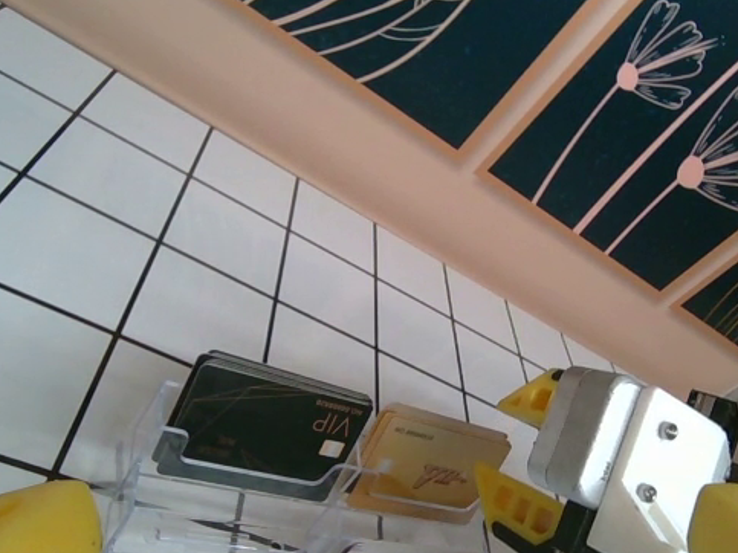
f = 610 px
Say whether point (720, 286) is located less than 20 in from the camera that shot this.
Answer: no
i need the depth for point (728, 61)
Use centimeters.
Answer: 60.0 cm
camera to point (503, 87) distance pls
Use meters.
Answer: 0.617 m
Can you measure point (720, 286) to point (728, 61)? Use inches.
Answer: 12.0 in
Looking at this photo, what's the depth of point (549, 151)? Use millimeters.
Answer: 660 mm
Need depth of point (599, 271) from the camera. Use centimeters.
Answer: 75.8 cm
